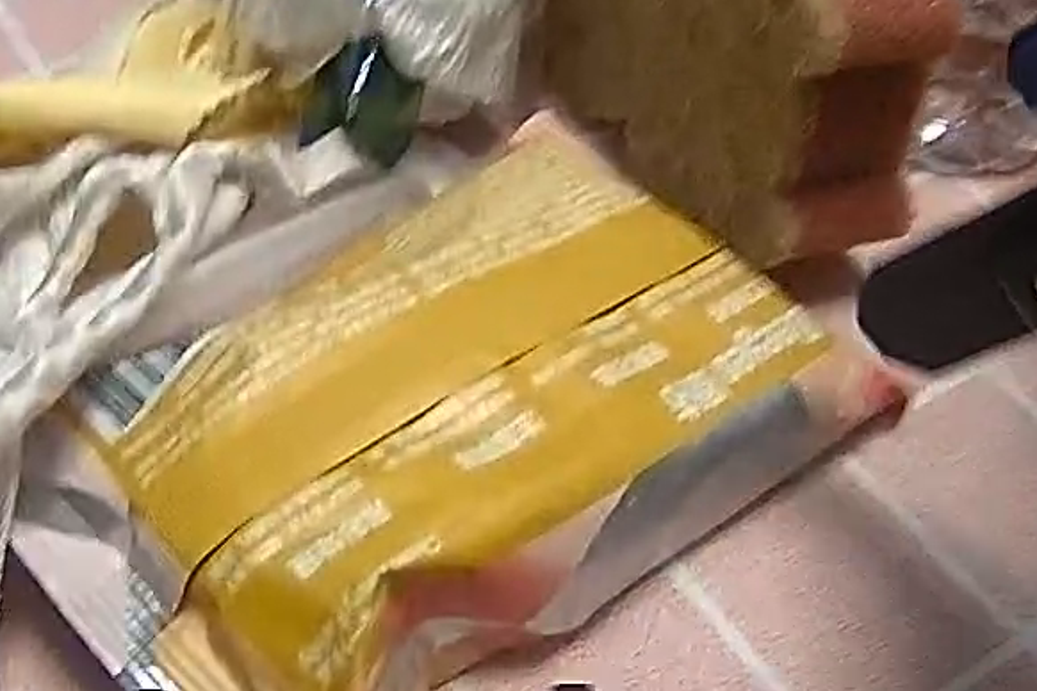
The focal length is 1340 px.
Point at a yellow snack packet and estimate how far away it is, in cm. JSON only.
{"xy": [287, 519], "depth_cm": 15.9}
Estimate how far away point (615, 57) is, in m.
0.24
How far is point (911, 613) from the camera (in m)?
0.18
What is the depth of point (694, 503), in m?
0.18
